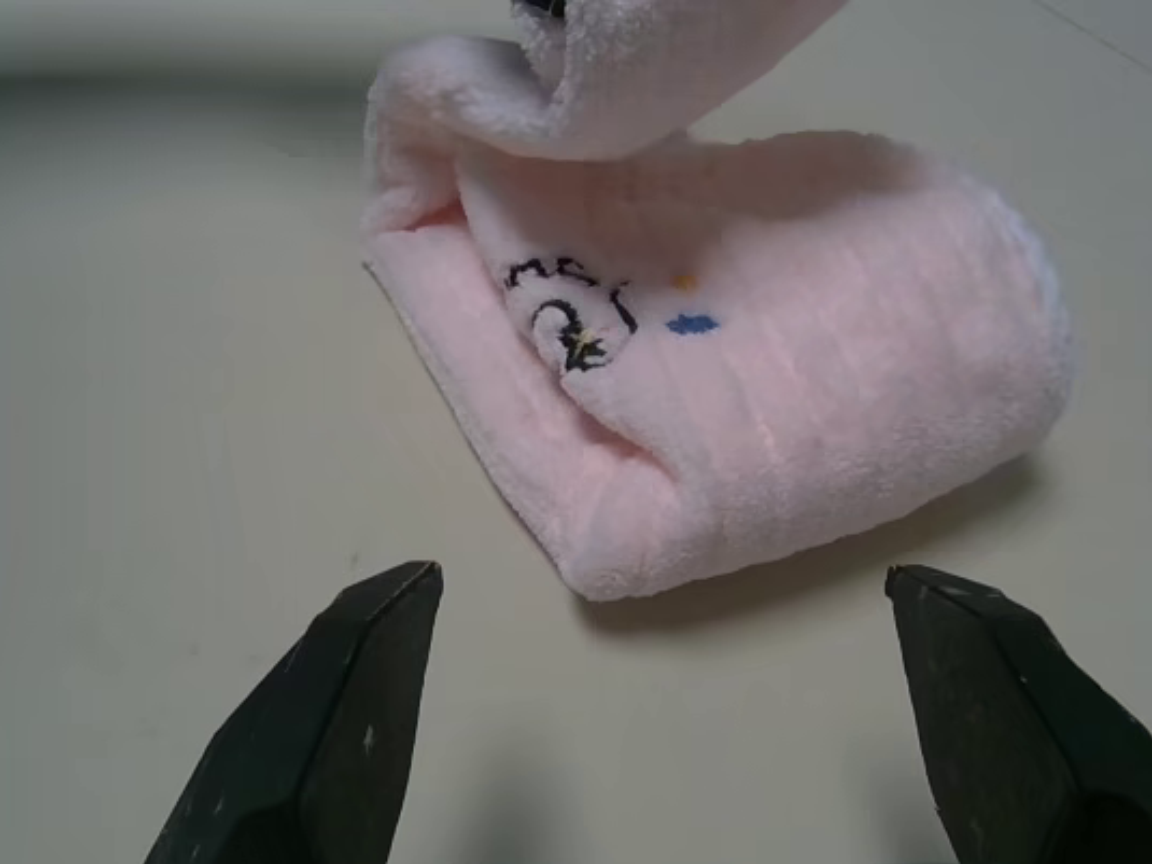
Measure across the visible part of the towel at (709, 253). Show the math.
Actual size ~ 13.6 cm
Edge pixels: (442, 392), (913, 149)
Size in the image = sqrt((913 - 442)**2 + (392 - 149)**2) = 530 px
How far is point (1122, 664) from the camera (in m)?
0.189
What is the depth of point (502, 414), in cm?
19.9
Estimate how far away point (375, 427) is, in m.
0.203
